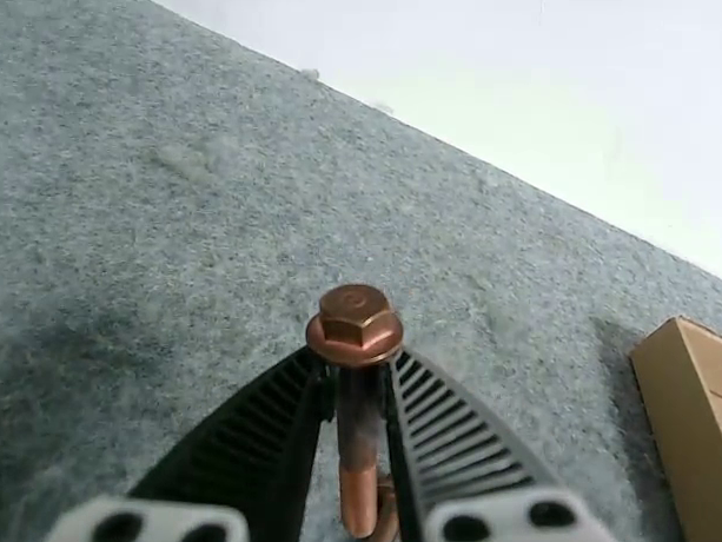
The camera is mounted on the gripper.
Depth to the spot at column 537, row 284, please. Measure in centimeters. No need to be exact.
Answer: 36 centimeters
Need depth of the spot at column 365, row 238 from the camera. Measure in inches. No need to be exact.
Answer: 12 inches
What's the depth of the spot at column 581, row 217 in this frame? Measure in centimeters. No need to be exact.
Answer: 46 centimeters
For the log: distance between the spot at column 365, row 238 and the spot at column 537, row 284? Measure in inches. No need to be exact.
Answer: 5 inches
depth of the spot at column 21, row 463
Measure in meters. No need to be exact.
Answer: 0.16 meters
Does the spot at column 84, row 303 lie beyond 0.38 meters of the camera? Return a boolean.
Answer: False
